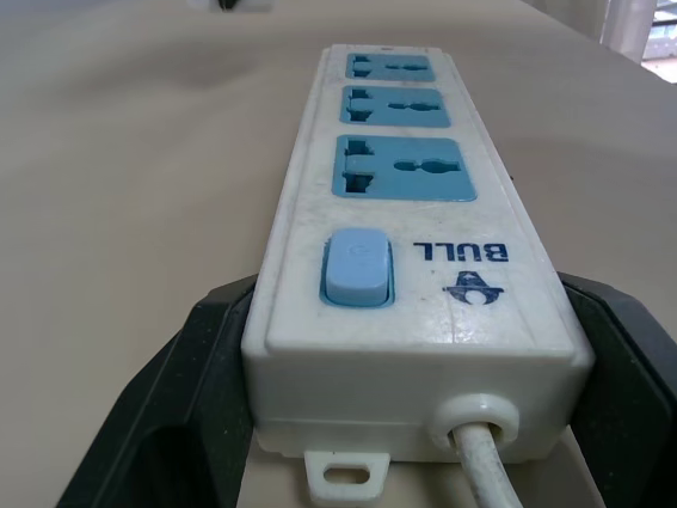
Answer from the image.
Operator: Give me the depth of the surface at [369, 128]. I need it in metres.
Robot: around 0.139m
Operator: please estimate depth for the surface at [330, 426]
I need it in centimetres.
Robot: around 8.4cm
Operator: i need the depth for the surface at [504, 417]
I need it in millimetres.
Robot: around 77mm
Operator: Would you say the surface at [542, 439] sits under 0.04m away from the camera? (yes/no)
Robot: no
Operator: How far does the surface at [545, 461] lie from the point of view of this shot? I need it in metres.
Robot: around 0.090m
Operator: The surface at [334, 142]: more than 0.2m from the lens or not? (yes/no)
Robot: no
